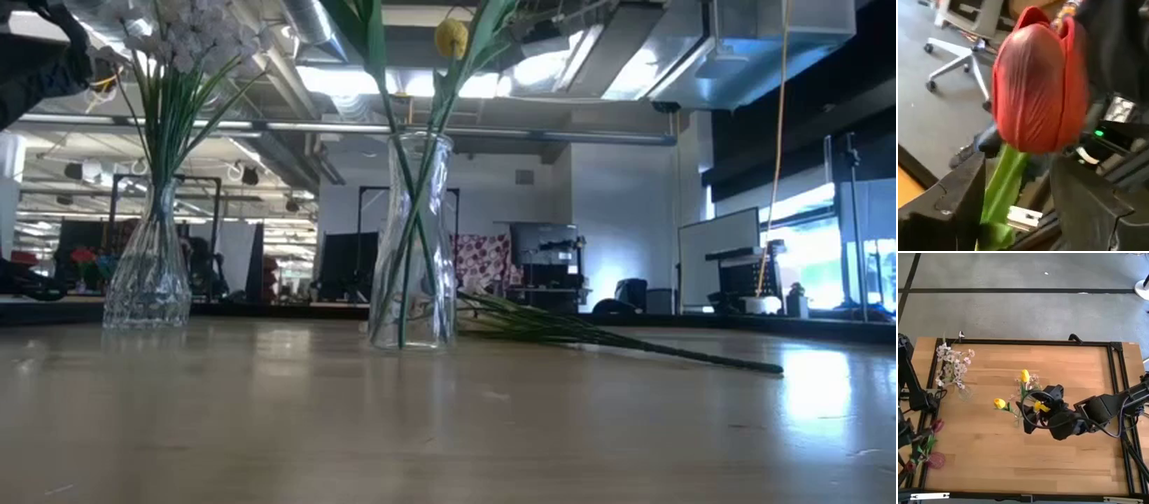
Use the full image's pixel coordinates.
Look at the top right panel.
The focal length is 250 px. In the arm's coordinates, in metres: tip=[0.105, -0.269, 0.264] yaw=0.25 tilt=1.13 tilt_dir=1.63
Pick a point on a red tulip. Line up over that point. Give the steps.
Red tulip: pixel (1040, 79)
Where the gripper would land: (1013, 163)
Error right in the picture ≈ -0.007 m (measured in the arm's xy plane; from this camera angle, the point appears right of the landing spot)
Error up in the picture ≈ 0.009 m
Picture right, in the arm's axes = (cos(yaw), sin(yaw)) = (cos(0.25), sin(0.25)) = (0.969, 0.247)
Picture up, in the arm's axes = (-sin(yaw), cos(yaw)) = (-0.247, 0.969)
Move = error right × picture right + error up × picture up = -0.007 × (0.969, 0.247) + 0.009 × (-0.247, 0.969) = (-0.009, 0.007) m
Goal = tip + move = (0.105, -0.269) + (-0.009, 0.007) = (0.096, -0.262) m
Length of the move = √((-0.009)² + 0.007²) = 0.011 m
Lined up already (within 0.02 m)? 0.011 < 0.02, so yes
